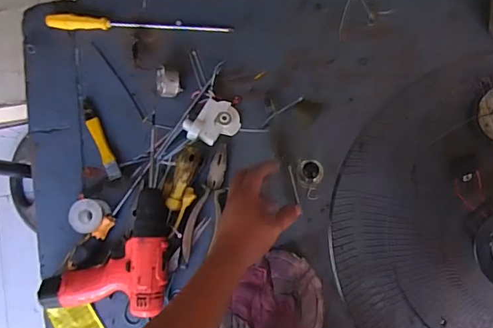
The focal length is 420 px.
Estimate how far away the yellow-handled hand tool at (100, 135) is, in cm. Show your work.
Edges: (83, 101), (117, 180)
Physical span across the line of sight ≈ 13.8 cm
Apparent span = √((117 - 83)² + (180 - 101)²) = 86 px
Depth = focal length × physical span / apparent span = 420 × 13.8 / 86 = 67.4 cm
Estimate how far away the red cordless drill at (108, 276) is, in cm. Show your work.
Edges: (143, 188), (142, 319)
Physical span across the line of sight ≈ 20.1 cm
Apparent span = √((143 - 142)² + (319 - 188)²) = 131 px
Depth = focal length × physical span / apparent span = 420 × 20.1 / 131 = 64.4 cm
